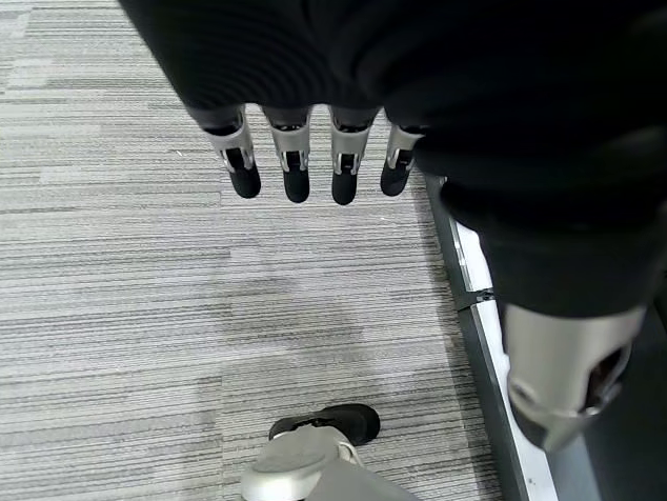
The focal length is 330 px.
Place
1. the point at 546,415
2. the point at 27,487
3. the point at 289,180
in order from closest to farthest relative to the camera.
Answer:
the point at 546,415
the point at 289,180
the point at 27,487

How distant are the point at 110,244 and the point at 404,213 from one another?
56.1 centimetres

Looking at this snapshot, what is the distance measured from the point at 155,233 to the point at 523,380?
0.66m

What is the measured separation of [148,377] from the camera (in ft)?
1.76

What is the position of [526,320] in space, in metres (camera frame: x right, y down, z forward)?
(0.048, 0.017, 0.080)

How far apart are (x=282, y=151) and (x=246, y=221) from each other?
513 mm

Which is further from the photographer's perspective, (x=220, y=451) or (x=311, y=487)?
(x=220, y=451)

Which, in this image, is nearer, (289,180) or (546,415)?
(546,415)

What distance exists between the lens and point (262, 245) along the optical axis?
637mm

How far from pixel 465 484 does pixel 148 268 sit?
0.65 metres

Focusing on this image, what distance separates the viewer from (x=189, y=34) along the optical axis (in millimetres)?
65

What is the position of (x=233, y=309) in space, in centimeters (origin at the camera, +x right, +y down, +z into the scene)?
(-17.9, 10.7, 58.7)

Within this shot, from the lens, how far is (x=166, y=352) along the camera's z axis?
0.55 m

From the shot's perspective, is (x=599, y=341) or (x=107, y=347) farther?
(x=107, y=347)

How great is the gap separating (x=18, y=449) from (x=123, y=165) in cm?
51.0

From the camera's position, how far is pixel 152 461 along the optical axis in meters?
0.49

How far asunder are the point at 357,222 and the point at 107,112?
1.880 feet

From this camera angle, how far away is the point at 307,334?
58.0 centimetres

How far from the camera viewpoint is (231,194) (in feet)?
2.21

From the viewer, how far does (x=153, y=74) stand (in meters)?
0.77

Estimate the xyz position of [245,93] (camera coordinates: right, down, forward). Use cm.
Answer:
(-2.1, -3.7, 8.1)

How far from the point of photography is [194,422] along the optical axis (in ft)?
1.70

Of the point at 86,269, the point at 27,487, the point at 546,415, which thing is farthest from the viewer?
the point at 86,269
